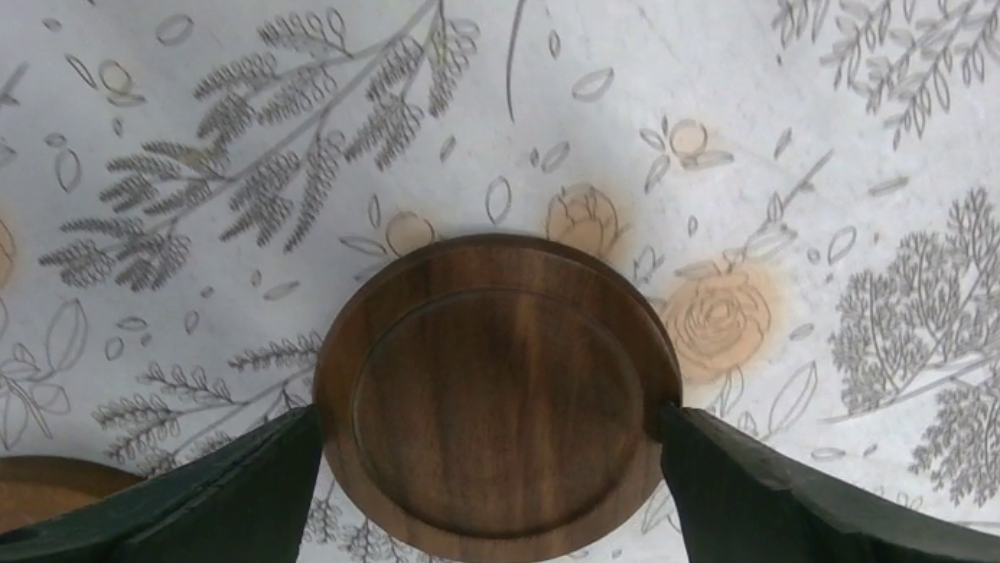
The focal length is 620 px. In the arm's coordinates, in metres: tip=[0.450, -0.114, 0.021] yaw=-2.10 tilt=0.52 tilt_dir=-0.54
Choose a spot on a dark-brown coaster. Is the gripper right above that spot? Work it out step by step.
Dark-brown coaster: pixel (495, 397)
Where the gripper would land: (501, 422)
Gap right in the picture ≈ -0.002 m
Gap up in the picture ≈ 0.007 m
Picture right, in the arm's axes = (cos(yaw), sin(yaw)) = (cos(-2.10), sin(-2.10)) = (-0.505, -0.863)
Picture up, in the arm's axes = (-sin(yaw), cos(yaw)) = (0.863, -0.505)
Move = gap right × picture right + gap up × picture up = -0.002 × (-0.505, -0.863) + 0.007 × (0.863, -0.505) = (0.007, -0.002) m
Goal = tip + move = (0.450, -0.114) + (0.007, -0.002) = (0.457, -0.116) m
Length of the move = √(0.007² + (-0.002)²) = 0.007 m
Lined up (within 0.02 m)? 0.007 < 0.02, so yes
